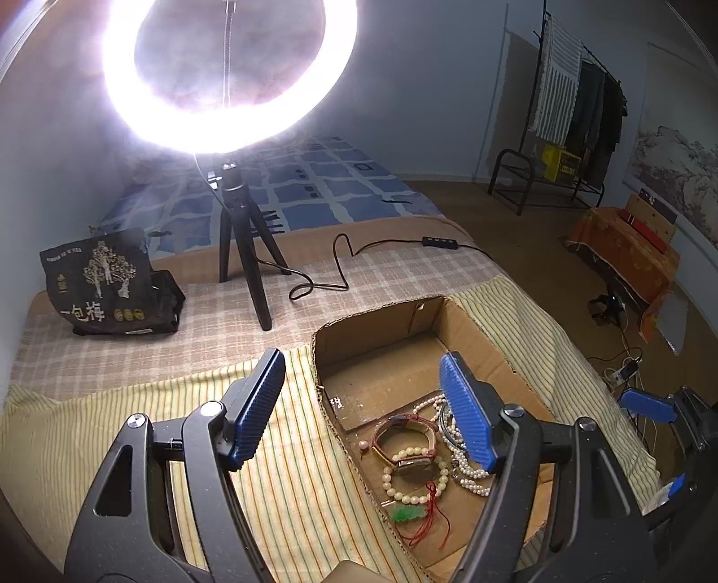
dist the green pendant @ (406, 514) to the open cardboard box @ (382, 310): 20 centimeters
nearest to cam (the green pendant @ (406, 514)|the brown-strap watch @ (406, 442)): the green pendant
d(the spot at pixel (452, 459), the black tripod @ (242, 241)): 33 centimeters
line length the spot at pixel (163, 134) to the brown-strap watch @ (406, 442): 38 centimeters
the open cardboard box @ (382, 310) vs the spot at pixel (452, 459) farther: the open cardboard box @ (382, 310)
